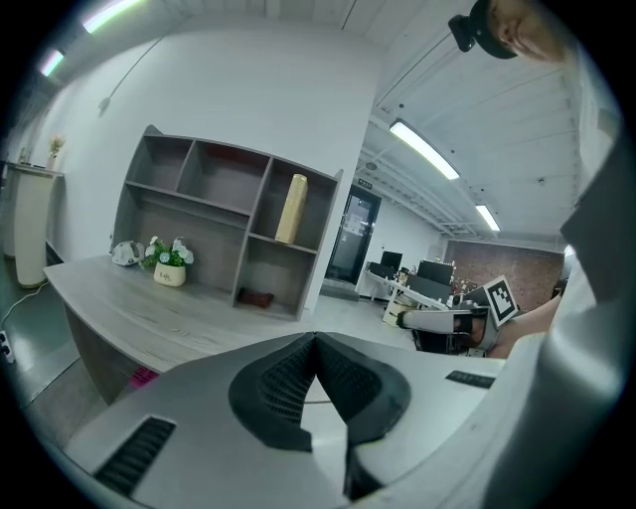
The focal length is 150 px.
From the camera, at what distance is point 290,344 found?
0.09 metres

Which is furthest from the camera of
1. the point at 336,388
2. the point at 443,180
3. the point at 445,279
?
the point at 443,180

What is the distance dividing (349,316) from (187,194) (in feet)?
8.94

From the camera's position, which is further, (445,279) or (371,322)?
(371,322)

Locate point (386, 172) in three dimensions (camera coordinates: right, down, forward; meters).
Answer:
(1.276, -1.533, 2.490)

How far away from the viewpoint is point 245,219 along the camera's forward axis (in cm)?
56.9

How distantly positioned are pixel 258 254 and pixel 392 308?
110.10 inches

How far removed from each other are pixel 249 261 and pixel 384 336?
2.36m

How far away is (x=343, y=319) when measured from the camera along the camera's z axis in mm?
2382

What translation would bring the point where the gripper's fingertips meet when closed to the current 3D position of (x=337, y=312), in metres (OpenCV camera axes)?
(0.337, 1.022, 2.496)

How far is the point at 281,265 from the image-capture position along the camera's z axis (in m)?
0.64

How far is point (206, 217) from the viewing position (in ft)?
1.74

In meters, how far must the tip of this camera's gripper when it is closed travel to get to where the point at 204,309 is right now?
0.51

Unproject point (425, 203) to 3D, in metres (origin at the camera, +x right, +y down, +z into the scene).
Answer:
(2.741, -1.286, 3.248)

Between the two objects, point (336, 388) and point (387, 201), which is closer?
point (336, 388)

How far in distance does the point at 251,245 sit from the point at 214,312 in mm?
295

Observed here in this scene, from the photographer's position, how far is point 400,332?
7.613ft

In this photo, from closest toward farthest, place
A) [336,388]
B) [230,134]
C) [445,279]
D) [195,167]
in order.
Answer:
[336,388], [195,167], [230,134], [445,279]

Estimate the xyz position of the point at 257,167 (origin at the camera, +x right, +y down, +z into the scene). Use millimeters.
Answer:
(-254, -362, 555)

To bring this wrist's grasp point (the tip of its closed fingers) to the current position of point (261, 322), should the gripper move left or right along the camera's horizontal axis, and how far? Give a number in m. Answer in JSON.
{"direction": "left", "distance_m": 0.202}

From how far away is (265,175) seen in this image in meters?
0.46

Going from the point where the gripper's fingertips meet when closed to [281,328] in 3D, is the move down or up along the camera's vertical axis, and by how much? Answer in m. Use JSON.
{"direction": "down", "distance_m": 0.203}

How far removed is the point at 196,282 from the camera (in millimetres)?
543

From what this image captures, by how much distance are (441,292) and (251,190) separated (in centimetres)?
252.2

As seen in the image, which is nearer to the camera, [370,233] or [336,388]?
[336,388]

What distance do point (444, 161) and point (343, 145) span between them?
5.511 feet

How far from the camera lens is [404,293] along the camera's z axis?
7.594 feet
